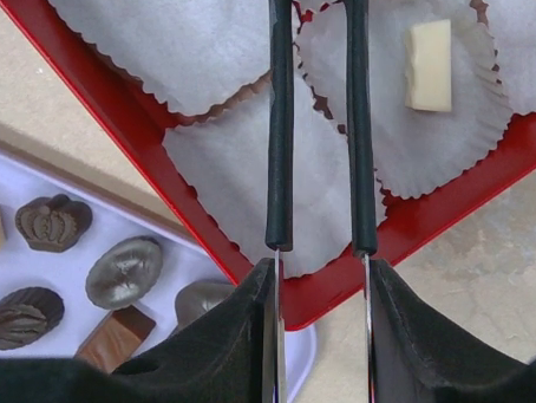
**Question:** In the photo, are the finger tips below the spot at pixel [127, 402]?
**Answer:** No

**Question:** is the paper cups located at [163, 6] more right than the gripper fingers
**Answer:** No

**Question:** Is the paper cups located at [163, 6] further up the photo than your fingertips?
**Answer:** Yes

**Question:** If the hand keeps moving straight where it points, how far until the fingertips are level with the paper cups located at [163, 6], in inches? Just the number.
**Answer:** 4.5

